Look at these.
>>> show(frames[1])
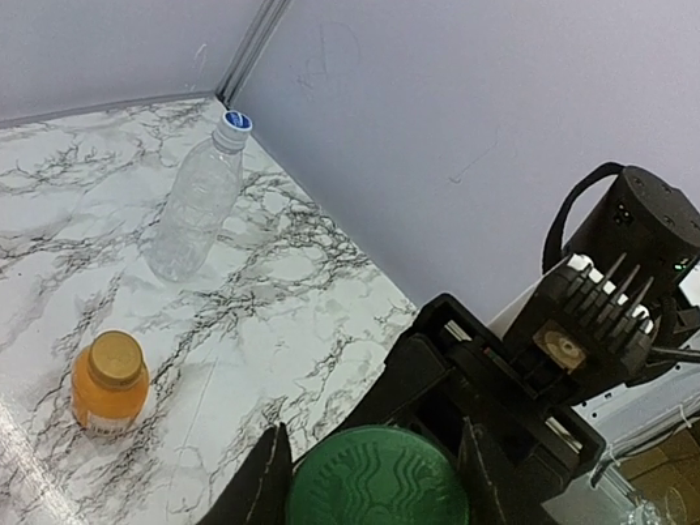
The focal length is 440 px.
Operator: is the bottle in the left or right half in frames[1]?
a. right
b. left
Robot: b
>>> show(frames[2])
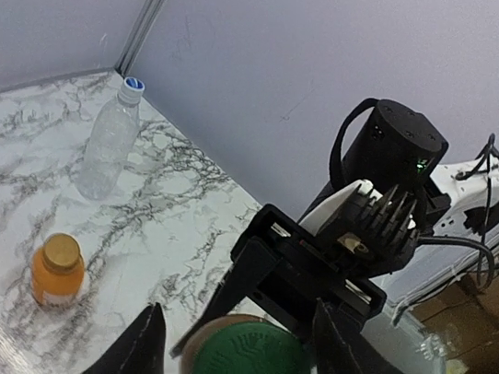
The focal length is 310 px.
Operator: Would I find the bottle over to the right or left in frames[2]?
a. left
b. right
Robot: a
